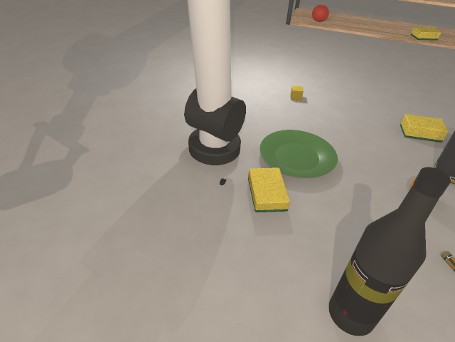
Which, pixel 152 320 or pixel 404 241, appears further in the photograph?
pixel 152 320

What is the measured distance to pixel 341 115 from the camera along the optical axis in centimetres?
102.3

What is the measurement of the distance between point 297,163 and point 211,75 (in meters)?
0.312

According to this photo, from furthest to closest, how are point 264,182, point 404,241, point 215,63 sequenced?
point 264,182, point 215,63, point 404,241

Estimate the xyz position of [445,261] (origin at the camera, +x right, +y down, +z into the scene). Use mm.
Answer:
(412, 170, 634)

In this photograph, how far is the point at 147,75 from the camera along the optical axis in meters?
1.161

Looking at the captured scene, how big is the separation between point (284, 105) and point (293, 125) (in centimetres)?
11.3

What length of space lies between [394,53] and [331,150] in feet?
2.802

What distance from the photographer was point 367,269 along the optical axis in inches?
17.07

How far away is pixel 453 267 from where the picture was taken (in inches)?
24.26

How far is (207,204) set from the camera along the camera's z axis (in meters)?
0.718

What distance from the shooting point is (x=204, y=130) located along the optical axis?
0.778 m

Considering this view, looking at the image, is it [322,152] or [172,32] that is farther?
[172,32]

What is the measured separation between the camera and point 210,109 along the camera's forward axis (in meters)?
0.739

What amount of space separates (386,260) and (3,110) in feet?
3.399

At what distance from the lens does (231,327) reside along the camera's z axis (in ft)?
1.719

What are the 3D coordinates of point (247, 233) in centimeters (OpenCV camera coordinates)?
(4.0, 12.3, 66.5)

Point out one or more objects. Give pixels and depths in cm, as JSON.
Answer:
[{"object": "sponge", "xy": [424, 128], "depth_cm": 92.1}]
